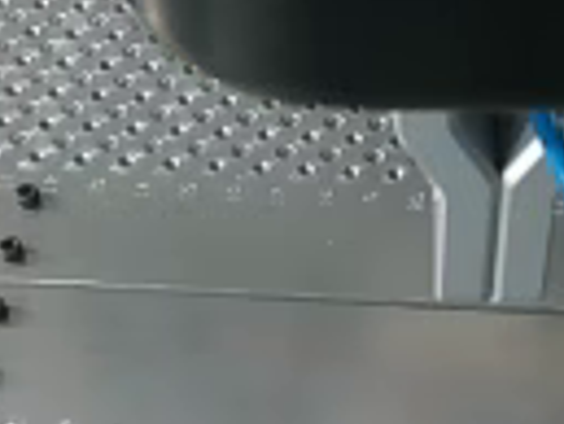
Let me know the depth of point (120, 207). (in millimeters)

Around 578 mm.

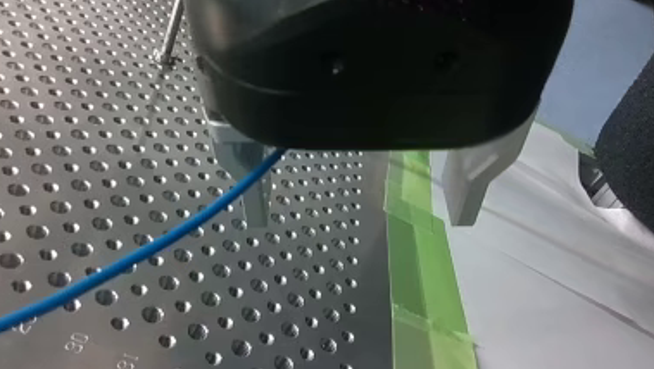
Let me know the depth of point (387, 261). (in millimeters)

Around 326 mm.

